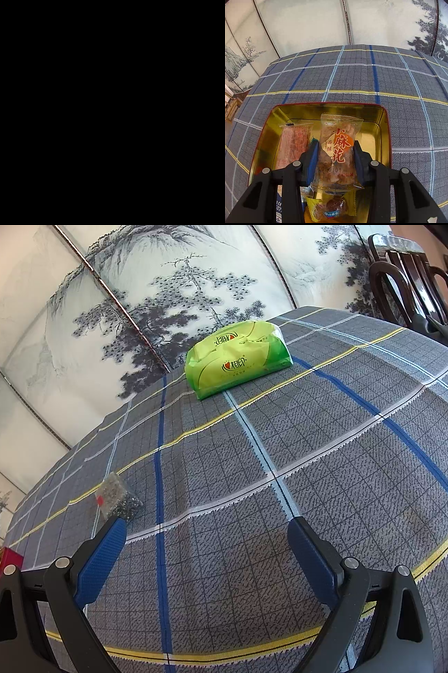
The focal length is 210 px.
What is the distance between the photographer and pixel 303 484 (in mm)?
136

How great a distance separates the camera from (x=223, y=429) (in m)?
0.216

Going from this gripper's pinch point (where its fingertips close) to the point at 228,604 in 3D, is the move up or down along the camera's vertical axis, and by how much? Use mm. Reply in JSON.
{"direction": "down", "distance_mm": 49}

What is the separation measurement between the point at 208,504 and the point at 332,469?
3.77 inches

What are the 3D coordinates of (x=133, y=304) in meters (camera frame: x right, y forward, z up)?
(-0.239, 0.451, 0.409)

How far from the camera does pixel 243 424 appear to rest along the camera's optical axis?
8.14 inches

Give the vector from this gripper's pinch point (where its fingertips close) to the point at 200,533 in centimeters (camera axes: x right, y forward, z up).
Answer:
(-0.6, 1.5, -1.8)

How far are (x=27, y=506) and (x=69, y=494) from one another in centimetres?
38.6

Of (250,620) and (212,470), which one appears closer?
(250,620)

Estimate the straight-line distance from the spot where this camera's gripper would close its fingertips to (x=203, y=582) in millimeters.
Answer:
45

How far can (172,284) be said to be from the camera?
45.3 centimetres

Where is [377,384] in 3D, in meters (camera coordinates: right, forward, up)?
(0.150, 0.159, 0.064)

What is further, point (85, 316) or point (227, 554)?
point (85, 316)

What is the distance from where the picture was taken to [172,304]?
0.488m

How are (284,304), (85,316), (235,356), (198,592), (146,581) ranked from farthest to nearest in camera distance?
(284,304) → (85,316) → (235,356) → (146,581) → (198,592)

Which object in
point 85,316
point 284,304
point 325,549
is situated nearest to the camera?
point 325,549

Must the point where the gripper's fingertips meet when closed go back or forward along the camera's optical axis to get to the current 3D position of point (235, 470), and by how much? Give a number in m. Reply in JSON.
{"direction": "forward", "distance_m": 0.046}

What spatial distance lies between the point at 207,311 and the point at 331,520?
2.052 ft

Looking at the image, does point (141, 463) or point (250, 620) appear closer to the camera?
point (250, 620)

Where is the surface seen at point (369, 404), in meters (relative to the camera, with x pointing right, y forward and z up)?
(0.128, 0.151, 0.040)

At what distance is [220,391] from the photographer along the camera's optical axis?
27.4 centimetres

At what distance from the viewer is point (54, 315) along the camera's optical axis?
0.381m

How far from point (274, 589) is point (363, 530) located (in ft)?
0.199

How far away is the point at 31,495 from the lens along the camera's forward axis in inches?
19.32

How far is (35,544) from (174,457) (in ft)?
1.190

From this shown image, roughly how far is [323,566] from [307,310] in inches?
20.58

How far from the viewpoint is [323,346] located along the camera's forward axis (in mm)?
250
